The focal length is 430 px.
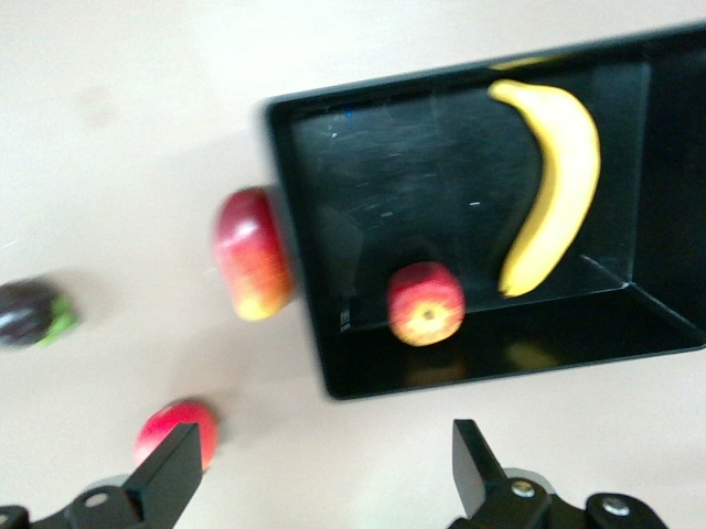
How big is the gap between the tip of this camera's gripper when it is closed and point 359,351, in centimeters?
25.3

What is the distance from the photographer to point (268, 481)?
0.521 m

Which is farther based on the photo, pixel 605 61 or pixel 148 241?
pixel 148 241

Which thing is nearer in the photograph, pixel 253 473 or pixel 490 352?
pixel 490 352

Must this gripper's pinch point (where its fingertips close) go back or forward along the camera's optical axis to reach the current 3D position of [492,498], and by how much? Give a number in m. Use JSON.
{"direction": "back", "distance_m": 0.061}

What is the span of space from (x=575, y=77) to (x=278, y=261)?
0.968ft

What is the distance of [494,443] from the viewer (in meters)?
0.500

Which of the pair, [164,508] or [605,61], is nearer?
[164,508]

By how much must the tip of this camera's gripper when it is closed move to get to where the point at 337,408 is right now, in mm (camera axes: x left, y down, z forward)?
(12, 95, 318)

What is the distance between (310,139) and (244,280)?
13.6cm

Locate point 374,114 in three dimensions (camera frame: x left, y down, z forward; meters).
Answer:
(-0.015, -0.133, 0.366)

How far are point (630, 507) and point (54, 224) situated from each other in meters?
0.470

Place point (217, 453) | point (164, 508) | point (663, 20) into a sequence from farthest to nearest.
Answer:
point (217, 453) > point (663, 20) > point (164, 508)

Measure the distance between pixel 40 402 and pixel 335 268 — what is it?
37.2 centimetres

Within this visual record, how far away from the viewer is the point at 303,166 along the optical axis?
0.382m

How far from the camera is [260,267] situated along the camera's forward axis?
362mm

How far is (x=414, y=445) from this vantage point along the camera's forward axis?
1.648 feet

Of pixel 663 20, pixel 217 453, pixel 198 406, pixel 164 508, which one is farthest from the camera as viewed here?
pixel 217 453

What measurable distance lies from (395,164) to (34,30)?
0.310 metres

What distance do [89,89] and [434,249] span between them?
0.332 metres

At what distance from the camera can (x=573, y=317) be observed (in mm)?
405

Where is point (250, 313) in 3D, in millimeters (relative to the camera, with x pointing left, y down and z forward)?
(96, 40, 389)

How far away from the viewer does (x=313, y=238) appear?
15.75 inches

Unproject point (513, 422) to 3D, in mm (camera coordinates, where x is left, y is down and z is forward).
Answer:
(-181, 177, 490)

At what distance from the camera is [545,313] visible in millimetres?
420

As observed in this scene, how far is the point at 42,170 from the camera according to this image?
38.0 centimetres

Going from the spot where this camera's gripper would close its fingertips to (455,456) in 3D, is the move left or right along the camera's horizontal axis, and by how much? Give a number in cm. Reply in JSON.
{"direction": "right", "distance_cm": 4.4}
